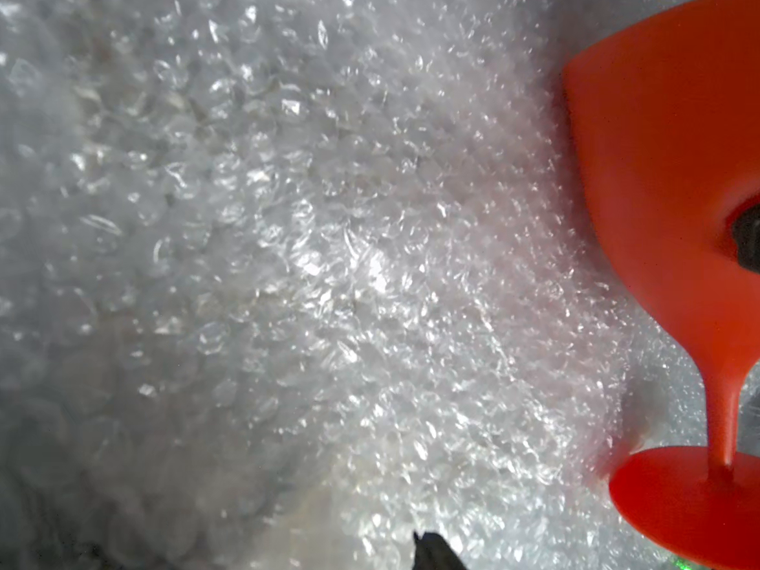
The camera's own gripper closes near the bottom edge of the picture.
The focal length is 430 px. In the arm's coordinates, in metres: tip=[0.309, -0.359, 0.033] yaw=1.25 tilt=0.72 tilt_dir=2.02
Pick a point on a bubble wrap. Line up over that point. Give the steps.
Bubble wrap: pixel (173, 308)
Where the gripper would land: (283, 531)
Gap right in the image ≈ -0.027 m
Gap up in the image ≈ 0.054 m
Image right, in the arm's axes = (cos(yaw), sin(yaw)) = (cos(1.25), sin(1.25)) = (0.315, 0.949)
Image up, in the arm's axes = (-sin(yaw), cos(yaw)) = (-0.949, 0.315)
Move = gap right × image right + gap up × image up = -0.027 × (0.315, 0.949) + 0.054 × (-0.949, 0.315) = (-0.060, -0.009) m
Target = tip + move = (0.309, -0.359) + (-0.060, -0.009) = (0.249, -0.368) m
Distance to move = √((-0.060)² + (-0.009)²) = 0.061 m
Lined up to begin with (within 0.02 m)? 0.061 ≥ 0.02, so no
